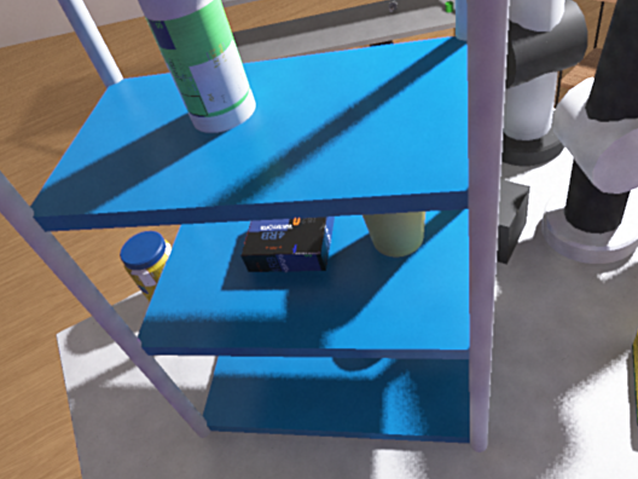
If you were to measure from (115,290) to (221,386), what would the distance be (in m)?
1.515

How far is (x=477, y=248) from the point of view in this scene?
1.198 ft

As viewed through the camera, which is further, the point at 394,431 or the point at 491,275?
the point at 394,431

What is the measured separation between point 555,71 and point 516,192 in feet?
0.670

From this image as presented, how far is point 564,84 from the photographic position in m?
1.844

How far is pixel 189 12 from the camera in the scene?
368 millimetres

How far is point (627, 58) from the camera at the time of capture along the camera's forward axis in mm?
564

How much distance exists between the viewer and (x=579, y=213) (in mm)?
731

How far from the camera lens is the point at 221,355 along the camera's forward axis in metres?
0.541

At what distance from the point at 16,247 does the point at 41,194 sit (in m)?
2.254

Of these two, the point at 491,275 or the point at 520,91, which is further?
the point at 520,91

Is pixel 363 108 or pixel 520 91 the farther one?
pixel 520 91

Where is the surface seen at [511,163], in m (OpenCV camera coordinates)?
(0.316, -0.124, 0.903)

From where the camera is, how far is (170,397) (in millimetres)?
614

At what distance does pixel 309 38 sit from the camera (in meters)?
1.781

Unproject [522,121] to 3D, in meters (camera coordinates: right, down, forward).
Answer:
(0.321, -0.186, 0.867)

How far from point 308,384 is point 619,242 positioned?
44.6 centimetres
